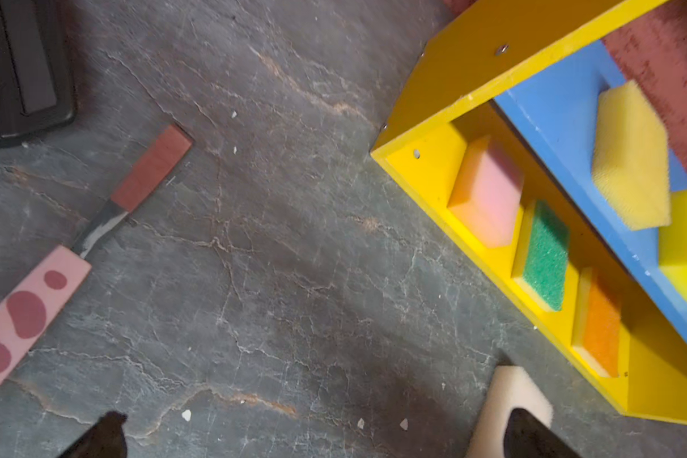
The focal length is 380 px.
Reading the image from its top edge downward, does the green sponge @ (540,265) come after the white sponge @ (513,390)?
Options: yes | no
=> no
If the white sponge @ (513,390) is struck on the side facing toward the yellow sponge @ (631,176), which way does it get knocked from the camera's view, left or right?
Options: left | right
=> left
Using screen coordinates where y increases downward, is the dy needed to move a cursor from the green sponge @ (540,265) to the white sponge @ (513,390) positive or negative?
Options: negative | positive
=> positive
To get the yellow sponge @ (631,176) farther from the gripper, should someone slide it right or left in the camera image?
Options: right | left
=> right
To bring the pink sponge @ (483,204) and the gripper together by moving only the gripper, which way should it go in the camera view: left or right?
Options: left | right
=> right
If the white sponge @ (513,390) were pushed to the right in the image, would it end up nearer the photo's centre?
Options: yes | no
=> no
